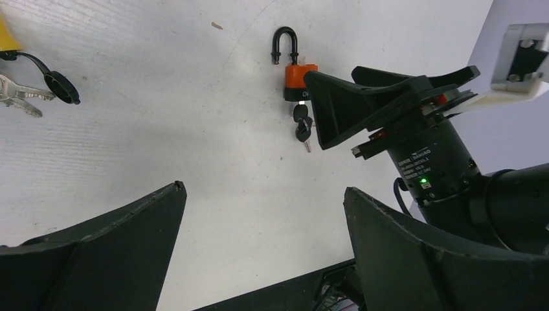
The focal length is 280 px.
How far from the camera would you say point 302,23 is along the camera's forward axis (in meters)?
0.333

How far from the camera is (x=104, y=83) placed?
0.735 feet

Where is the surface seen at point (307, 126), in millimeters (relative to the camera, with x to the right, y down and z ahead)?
(46, -44, 379)

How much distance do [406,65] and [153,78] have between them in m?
0.461

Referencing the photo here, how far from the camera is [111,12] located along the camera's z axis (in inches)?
8.32

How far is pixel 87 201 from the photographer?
24.4 cm

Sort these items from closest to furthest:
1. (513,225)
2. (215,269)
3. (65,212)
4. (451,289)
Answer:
(451,289) < (513,225) < (65,212) < (215,269)

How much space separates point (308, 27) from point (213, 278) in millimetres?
347

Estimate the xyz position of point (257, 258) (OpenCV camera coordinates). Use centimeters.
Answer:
(-2.3, 15.2, 42.7)

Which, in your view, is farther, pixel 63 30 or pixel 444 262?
pixel 63 30

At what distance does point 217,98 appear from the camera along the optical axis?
29.4cm

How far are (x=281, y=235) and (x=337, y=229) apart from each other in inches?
6.40

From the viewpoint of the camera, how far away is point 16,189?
0.210 m

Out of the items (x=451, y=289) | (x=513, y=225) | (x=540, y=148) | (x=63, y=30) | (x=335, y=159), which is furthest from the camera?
(x=540, y=148)

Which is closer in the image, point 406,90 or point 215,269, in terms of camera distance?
point 406,90

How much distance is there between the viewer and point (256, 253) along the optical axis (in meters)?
0.420

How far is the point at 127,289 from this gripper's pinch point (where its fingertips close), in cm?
7.6

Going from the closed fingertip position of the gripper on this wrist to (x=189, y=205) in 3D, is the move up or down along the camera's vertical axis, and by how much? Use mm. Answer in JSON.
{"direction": "down", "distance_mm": 36}

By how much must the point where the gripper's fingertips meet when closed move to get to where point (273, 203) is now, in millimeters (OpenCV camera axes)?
(6, 48, 257)

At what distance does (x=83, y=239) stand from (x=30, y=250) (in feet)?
0.051

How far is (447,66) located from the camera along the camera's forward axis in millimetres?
645

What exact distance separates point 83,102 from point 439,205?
0.294 meters

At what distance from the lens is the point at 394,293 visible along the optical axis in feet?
0.283

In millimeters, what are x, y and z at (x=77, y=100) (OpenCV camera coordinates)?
(-136, -41, 193)

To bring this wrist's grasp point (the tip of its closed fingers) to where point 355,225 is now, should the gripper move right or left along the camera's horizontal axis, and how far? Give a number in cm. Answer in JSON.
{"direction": "right", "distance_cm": 4.3}

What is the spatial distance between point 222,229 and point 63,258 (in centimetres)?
30.1
